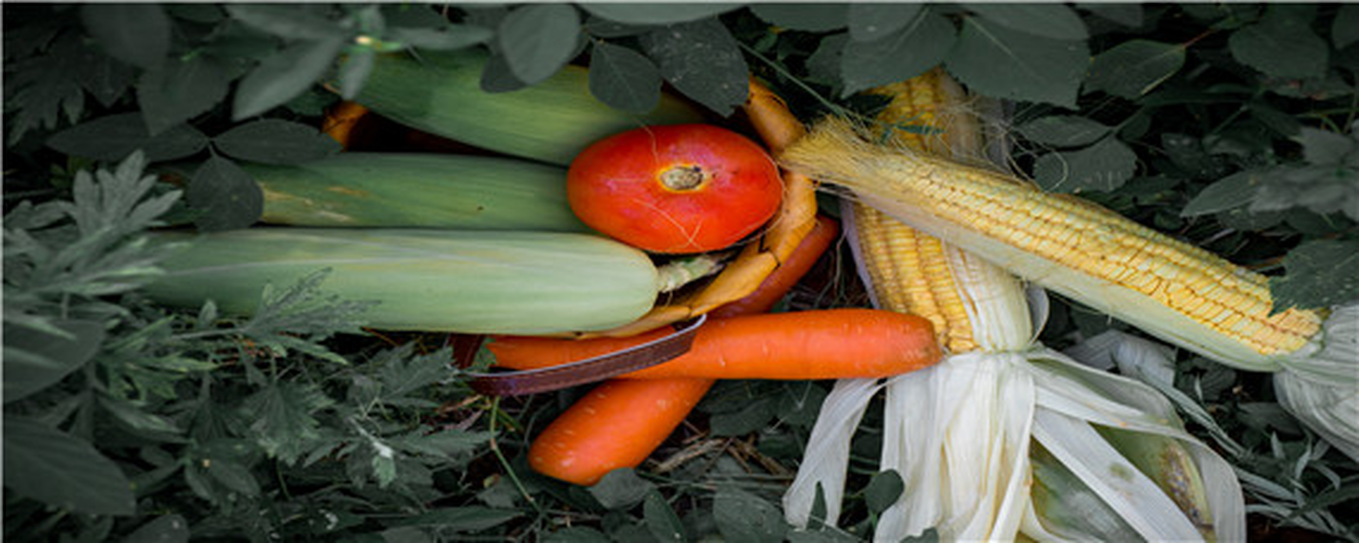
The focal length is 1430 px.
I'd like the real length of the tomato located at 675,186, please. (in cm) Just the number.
7.2
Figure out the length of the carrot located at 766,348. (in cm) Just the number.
16.3
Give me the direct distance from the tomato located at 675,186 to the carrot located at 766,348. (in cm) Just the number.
8.5
